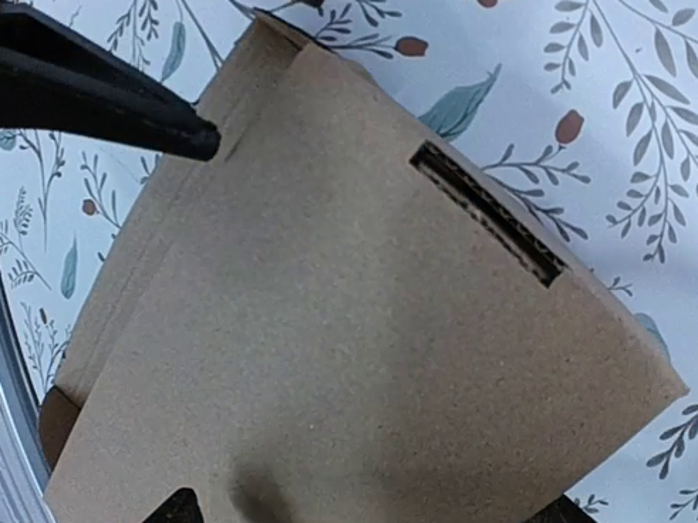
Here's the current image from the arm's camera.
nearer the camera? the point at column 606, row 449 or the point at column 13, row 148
the point at column 606, row 449
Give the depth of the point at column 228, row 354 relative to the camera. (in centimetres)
9.7 cm
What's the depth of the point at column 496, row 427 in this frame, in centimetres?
7.7 cm
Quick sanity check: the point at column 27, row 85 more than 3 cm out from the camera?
yes
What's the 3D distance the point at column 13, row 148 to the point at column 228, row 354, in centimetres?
21.4 cm
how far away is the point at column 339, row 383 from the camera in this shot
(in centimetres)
8.7 cm
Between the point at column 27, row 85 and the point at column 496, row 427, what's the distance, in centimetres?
9.8 cm
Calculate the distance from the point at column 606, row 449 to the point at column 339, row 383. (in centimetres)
4.9 cm
